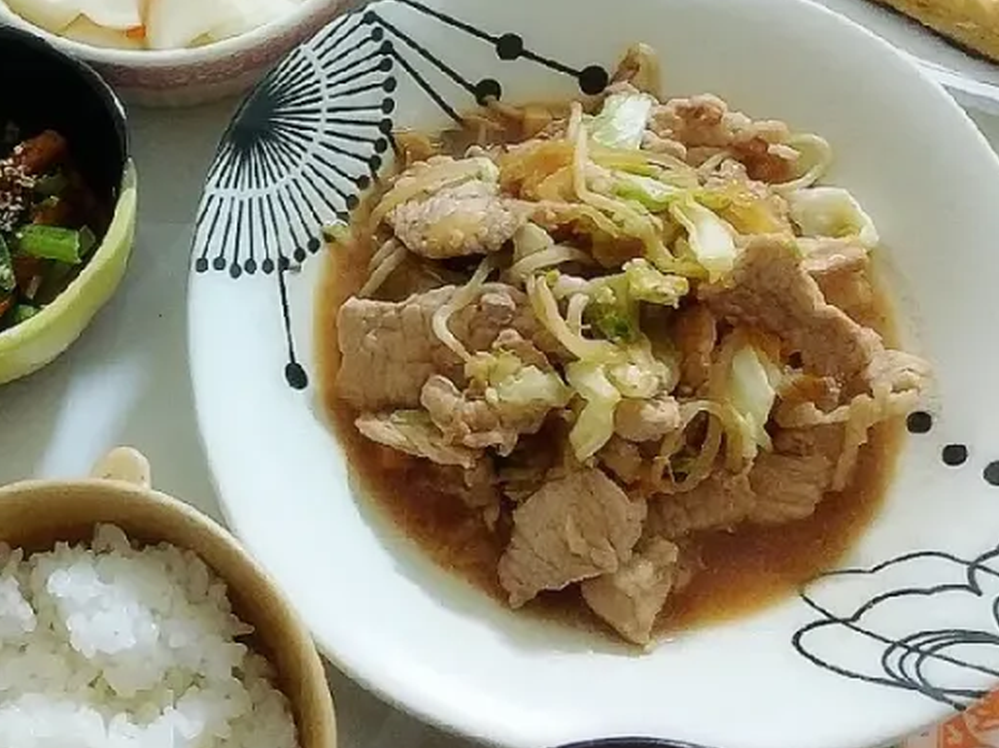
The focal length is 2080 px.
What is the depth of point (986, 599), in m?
0.443
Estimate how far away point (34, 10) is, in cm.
55.1
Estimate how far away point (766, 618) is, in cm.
46.0
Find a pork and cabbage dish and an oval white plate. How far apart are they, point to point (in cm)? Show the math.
Pork and cabbage dish: pixel (619, 352), depth ≈ 48.2 cm
Oval white plate: pixel (758, 665), depth ≈ 45.0 cm
Offset in the image plane ≈ 7.0 cm
Depth offset = 48.2 - 45.0 = 3.2 cm
Straight-line distance = √(offset in the image plane² + depth offset²) = √(7.0² + 3.2²) = 7.7 cm
